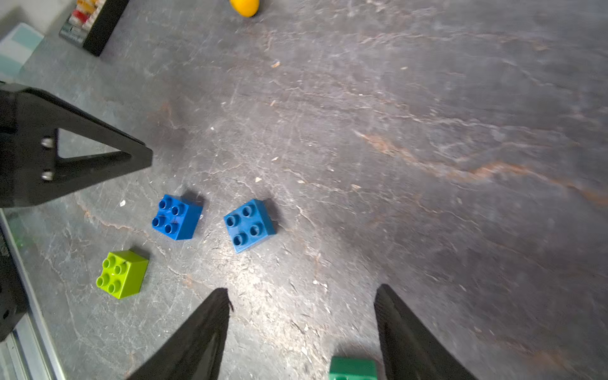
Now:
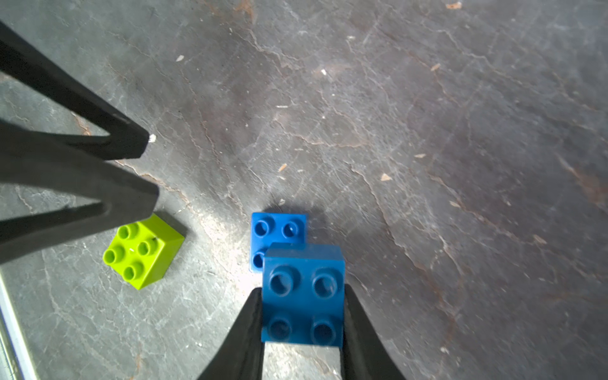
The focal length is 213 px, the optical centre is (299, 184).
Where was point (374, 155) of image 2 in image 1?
[249, 168]
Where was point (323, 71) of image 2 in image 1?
[212, 128]
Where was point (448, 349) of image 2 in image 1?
[318, 281]
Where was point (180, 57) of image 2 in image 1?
hidden
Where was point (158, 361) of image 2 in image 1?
[142, 352]
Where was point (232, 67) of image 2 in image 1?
[162, 144]
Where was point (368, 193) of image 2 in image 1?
[249, 193]
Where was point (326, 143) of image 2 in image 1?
[220, 170]
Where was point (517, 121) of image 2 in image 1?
[325, 118]
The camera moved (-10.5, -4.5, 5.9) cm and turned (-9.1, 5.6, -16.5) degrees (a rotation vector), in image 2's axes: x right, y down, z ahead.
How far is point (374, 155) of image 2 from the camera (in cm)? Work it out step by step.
Same point in image 1: (249, 168)
Lens distortion: small
Without the rotation = (249, 168) rotated by (9.1, -5.6, 16.5) degrees = (237, 115)
Shift in x = 237 - 374 = -137 px
Pixels from centre = 237 - 299 = -62 px
Depth = (focal length × move right - pixels from centre × move ahead) / shift = (213 × (-10.5) - (-62) × 5.9) / (-137) = (-2236.5 - (-365.8)) / (-137) = -1870.7 / (-137) = 13.7 cm
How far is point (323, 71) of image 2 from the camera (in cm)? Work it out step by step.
Same point in image 1: (212, 128)
Lens distortion: small, but non-square pixels can throw off triangulation
Estimated depth ≈ 14.4 cm
